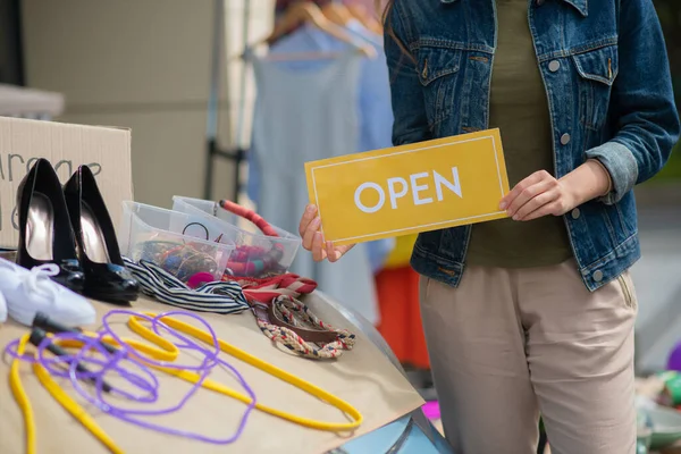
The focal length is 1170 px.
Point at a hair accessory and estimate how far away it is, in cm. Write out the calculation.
Pixel: (184, 292)
Opposite edges: (125, 265), (247, 307)
Size in the image = sqrt((247 - 125)^2 + (307 - 265)^2) = 129 px
Actual size: about 18.8 cm
Distance = focal length * actual size / size in the image = 1170 * 18.8 / 129 = 170.5 cm
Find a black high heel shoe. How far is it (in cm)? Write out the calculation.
Pixel: (98, 242)
Opposite edges: (76, 170), (117, 303)
Size in the image = sqrt((117 - 76)^2 + (303 - 170)^2) = 139 px
Actual size: about 21.0 cm
Distance = focal length * actual size / size in the image = 1170 * 21.0 / 139 = 176.8 cm
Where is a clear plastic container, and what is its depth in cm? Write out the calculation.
Pixel: (244, 238)
Opposite edges: (173, 198), (289, 266)
Size in the image = sqrt((289 - 173)^2 + (266 - 198)^2) = 134 px
Actual size: about 22.1 cm
Distance = focal length * actual size / size in the image = 1170 * 22.1 / 134 = 193.0 cm
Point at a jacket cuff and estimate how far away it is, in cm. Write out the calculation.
Pixel: (616, 168)
Opposite edges: (610, 142), (622, 196)
Size in the image = sqrt((622 - 610)^2 + (196 - 142)^2) = 55 px
Actual size: about 8.2 cm
Distance = focal length * actual size / size in the image = 1170 * 8.2 / 55 = 174.4 cm
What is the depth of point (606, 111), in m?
1.78
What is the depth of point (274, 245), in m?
1.91
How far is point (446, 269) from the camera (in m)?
1.83
